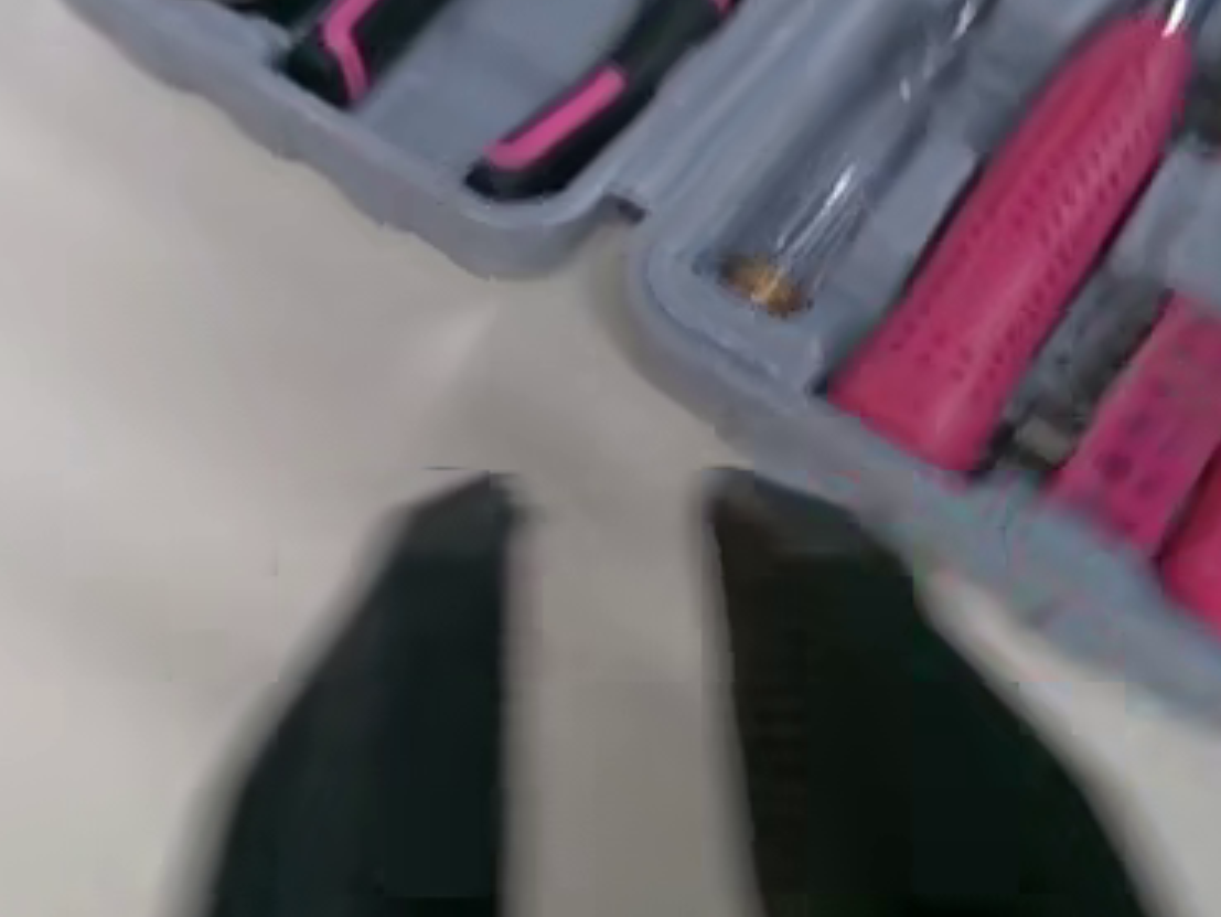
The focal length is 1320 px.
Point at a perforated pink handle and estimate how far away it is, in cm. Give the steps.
Position in the image: (934, 375)
Opposite edges: (974, 194), (1091, 270)
Apparent size = √((1091 - 974)² + (270 - 194)²) = 140 px
Real size ≈ 2.2 cm
Depth = focal length × real size / apparent size = 1320 × 2.2 / 140 = 20.7 cm
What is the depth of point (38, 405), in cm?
19.6
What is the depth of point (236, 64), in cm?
21.0
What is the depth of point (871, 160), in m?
0.219
